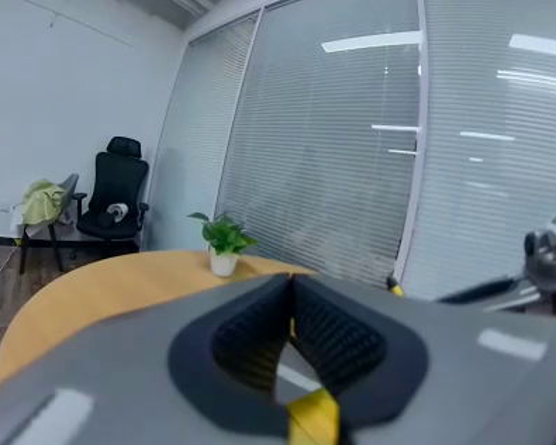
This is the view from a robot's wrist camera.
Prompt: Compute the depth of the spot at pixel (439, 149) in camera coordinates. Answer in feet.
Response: 2.2 ft.

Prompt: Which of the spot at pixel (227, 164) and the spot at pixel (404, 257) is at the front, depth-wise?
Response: The spot at pixel (404, 257).

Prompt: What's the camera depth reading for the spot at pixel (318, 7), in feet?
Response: 2.8 ft.

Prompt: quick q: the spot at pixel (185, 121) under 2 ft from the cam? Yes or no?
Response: No.

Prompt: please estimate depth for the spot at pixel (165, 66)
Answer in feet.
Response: 5.8 ft.

